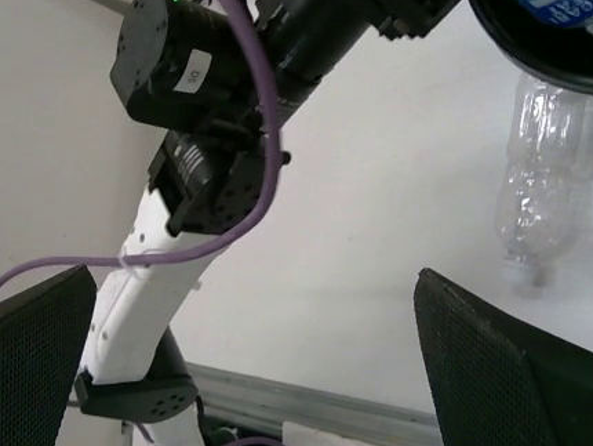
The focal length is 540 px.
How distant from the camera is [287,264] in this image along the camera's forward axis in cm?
80.2

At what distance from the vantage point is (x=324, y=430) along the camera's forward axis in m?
0.72

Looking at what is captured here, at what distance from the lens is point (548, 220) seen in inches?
21.60

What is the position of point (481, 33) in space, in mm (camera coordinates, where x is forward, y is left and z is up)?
(629, -215, 220)

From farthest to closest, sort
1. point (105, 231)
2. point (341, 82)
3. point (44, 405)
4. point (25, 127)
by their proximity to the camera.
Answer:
1. point (105, 231)
2. point (25, 127)
3. point (341, 82)
4. point (44, 405)

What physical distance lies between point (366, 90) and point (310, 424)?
461 millimetres

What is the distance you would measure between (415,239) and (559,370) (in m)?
0.59

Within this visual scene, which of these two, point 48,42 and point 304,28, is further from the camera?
point 48,42

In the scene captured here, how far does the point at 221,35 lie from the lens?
0.968 feet

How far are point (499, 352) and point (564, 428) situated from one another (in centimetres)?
2.1

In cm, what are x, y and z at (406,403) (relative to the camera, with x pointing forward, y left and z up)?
(64.4, -12.9, -21.3)

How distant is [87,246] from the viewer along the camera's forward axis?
3.320 feet

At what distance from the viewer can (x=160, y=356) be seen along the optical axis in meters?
0.51

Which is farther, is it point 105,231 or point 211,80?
point 105,231

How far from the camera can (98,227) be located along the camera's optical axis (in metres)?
1.03

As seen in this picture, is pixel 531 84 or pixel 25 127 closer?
pixel 531 84

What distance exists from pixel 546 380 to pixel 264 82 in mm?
258

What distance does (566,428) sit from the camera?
0.241 ft

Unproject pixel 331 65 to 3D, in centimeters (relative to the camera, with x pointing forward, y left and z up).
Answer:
(32.7, -2.1, 9.5)

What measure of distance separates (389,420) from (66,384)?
23.17 inches

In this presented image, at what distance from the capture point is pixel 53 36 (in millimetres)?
973

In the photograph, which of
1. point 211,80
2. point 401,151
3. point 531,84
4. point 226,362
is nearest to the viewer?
point 211,80

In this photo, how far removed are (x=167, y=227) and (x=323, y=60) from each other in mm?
160
